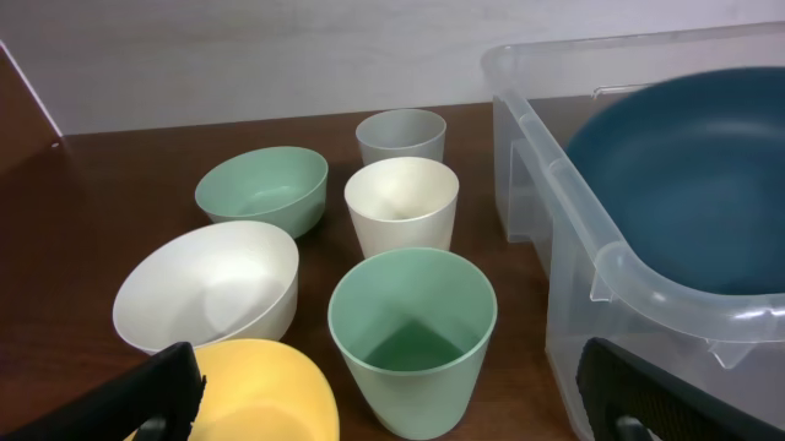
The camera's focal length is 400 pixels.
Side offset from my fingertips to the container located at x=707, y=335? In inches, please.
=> right 3.4
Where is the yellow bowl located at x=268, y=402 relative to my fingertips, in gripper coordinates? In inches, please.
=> left 2.9; down 5.0; forward 3.6
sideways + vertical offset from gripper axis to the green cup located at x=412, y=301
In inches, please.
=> right 0.4; down 2.8
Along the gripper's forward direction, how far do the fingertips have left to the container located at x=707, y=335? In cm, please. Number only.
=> 1.2
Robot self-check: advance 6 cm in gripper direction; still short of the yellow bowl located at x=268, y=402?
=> Yep.
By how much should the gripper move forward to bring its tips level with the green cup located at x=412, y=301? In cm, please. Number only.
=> 11.7
